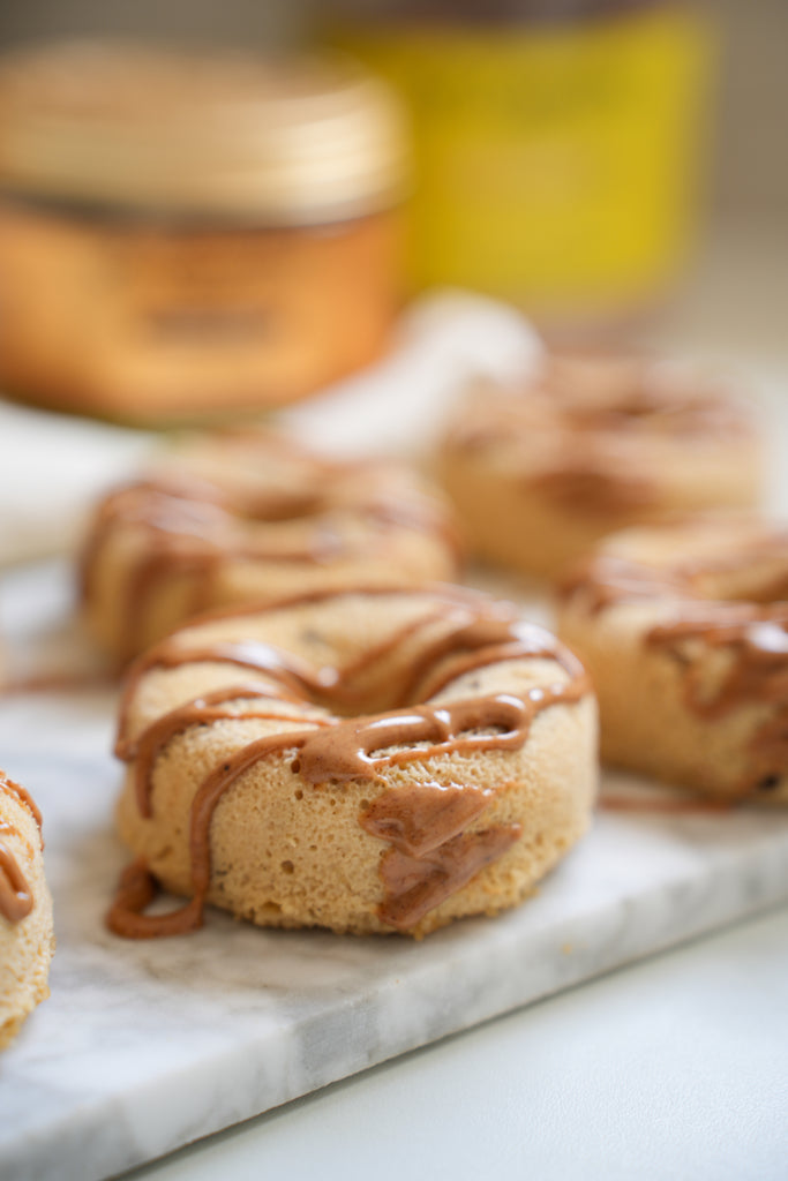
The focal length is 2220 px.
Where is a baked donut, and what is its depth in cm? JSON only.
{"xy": [353, 764], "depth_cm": 33.4}
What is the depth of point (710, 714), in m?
0.372
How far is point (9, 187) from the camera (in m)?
0.476
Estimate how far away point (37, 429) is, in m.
0.482
